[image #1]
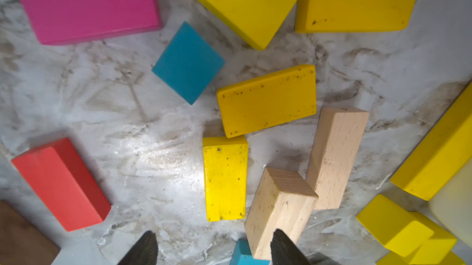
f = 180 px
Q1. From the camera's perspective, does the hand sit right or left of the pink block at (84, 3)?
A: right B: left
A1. A

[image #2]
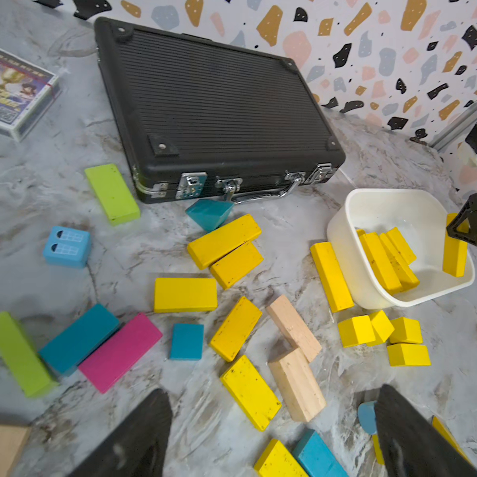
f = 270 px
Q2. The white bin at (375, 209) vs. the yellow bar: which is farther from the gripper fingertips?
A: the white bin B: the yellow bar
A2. A

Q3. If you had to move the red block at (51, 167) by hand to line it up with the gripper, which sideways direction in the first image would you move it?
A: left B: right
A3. B

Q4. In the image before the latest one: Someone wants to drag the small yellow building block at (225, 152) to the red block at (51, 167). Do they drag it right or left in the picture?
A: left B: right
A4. A

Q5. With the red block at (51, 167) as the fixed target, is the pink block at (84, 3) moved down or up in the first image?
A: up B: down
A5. B

